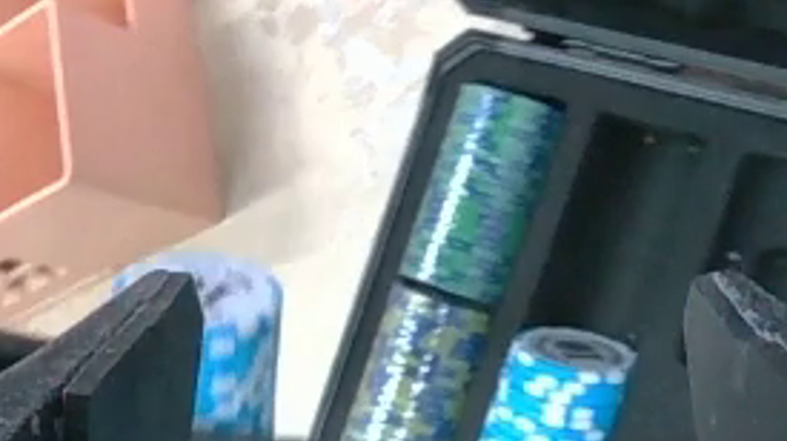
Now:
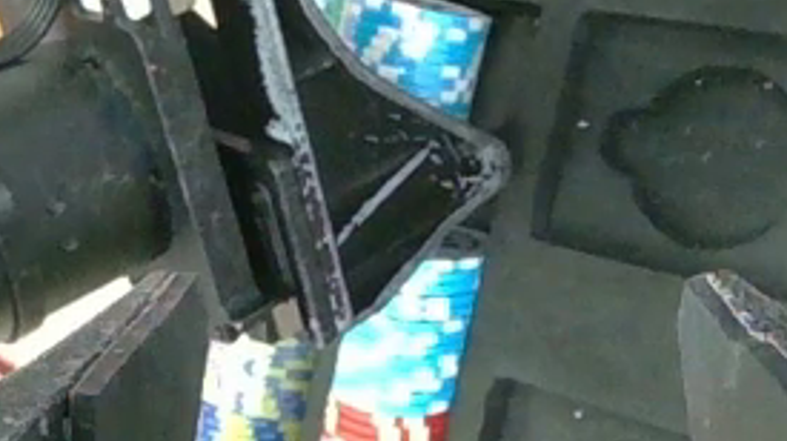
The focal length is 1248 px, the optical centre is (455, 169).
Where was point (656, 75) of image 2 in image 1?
out of view
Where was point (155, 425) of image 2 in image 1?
on the gripper
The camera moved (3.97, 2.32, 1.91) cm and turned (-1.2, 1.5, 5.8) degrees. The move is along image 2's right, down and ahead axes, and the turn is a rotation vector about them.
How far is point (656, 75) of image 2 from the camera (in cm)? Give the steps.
Match in image 1: out of view, so can't triangulate
Estimated depth ~ 35.3 cm
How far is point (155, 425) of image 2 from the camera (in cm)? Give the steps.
Match in image 1: it moves with the camera, so can't triangulate
Estimated depth ~ 12.2 cm
